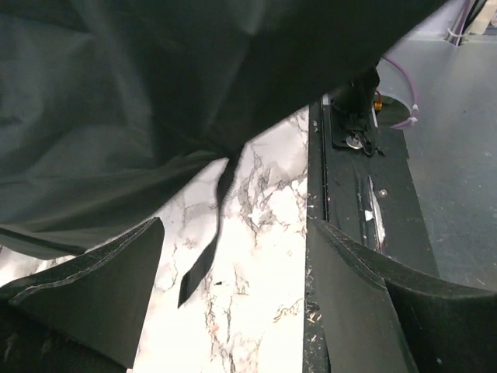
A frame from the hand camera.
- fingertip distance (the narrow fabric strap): 225 millimeters
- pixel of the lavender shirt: not visible
